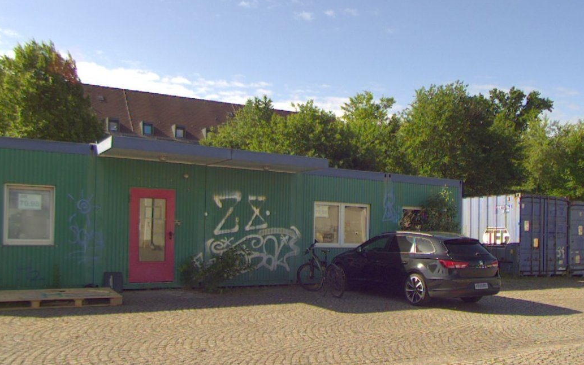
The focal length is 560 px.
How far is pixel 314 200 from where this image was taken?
1476 cm

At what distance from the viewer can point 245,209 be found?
535 inches

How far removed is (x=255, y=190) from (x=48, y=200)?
183 inches

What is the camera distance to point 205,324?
8.34 meters

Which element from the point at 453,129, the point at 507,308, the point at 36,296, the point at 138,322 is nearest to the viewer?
the point at 138,322

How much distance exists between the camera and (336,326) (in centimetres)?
844

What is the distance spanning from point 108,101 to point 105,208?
212 ft

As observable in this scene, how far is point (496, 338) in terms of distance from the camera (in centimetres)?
777

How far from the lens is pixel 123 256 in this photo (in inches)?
475

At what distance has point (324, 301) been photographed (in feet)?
35.8

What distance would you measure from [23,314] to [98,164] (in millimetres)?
3999

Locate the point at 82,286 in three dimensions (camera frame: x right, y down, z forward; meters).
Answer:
(-4.28, 2.06, 11.42)

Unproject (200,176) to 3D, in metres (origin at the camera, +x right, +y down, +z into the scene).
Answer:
(-2.12, -0.12, 13.05)

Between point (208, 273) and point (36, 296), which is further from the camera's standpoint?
point (208, 273)

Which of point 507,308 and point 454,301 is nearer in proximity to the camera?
point 507,308

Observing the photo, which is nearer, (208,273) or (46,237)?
(46,237)

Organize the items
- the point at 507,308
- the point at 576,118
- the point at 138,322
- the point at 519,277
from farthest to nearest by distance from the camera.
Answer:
1. the point at 576,118
2. the point at 519,277
3. the point at 507,308
4. the point at 138,322

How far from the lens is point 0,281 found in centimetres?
1092

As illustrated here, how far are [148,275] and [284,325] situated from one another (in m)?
5.02

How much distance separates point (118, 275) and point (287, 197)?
4.53 meters

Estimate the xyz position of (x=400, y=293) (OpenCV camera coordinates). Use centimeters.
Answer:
(247, 243, 1244)

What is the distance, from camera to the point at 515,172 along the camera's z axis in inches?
1746

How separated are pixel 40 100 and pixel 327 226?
25.2m
